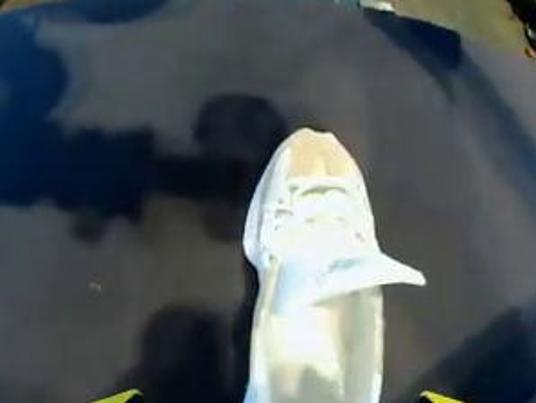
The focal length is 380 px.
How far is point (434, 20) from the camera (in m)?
1.549
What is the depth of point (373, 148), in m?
0.383
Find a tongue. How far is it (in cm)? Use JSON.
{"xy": [306, 281], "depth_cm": 18.6}
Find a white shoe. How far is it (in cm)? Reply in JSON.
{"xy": [310, 227], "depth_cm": 24.6}
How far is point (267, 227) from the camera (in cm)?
25.6
